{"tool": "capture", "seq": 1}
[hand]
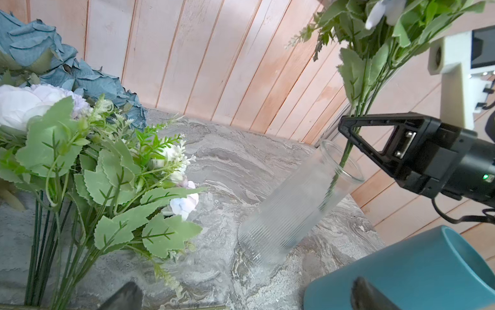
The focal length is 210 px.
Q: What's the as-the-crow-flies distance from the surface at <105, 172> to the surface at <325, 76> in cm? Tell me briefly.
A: About 64.6 centimetres.
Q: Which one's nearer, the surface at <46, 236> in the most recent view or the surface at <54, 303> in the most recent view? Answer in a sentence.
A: The surface at <54, 303> in the most recent view sits closer.
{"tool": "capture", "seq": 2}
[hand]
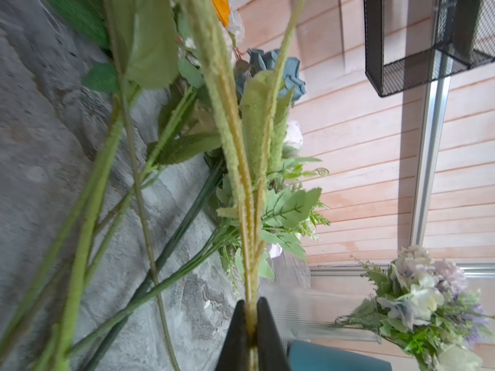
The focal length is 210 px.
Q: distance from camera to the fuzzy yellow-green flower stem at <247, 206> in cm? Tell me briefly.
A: Depth: 7.6 centimetres.
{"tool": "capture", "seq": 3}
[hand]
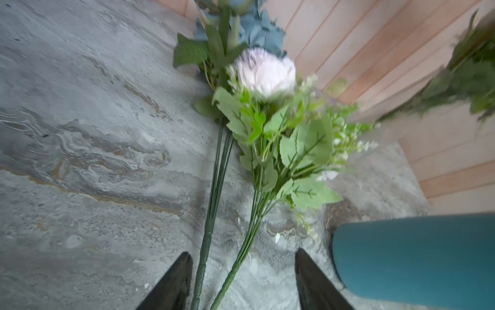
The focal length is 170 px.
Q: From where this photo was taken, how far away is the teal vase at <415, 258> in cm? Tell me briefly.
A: About 18.8 centimetres.
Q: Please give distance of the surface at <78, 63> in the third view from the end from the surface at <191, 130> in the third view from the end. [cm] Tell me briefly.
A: 24.5 centimetres
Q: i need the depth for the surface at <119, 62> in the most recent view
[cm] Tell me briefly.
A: 23.4 centimetres from the camera.
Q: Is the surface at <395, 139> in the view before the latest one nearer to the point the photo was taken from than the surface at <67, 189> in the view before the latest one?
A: no
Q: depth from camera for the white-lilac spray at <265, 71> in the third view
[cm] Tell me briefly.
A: Maybe 14.4 centimetres.
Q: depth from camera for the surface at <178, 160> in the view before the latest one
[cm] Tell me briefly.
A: Roughly 19.3 centimetres from the viewpoint.
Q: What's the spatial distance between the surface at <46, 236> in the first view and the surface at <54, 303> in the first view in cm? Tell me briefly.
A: Somewhere around 8.1 centimetres.
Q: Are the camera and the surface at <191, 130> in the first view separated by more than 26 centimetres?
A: yes
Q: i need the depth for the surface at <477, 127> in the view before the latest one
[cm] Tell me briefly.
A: Around 45.9 centimetres.
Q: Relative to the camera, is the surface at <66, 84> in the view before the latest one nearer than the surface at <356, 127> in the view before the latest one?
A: yes
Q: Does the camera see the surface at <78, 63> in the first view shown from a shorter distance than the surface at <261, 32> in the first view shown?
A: yes
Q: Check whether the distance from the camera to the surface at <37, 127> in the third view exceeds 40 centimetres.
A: no
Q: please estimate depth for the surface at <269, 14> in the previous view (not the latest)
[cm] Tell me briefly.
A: 40.2 centimetres.
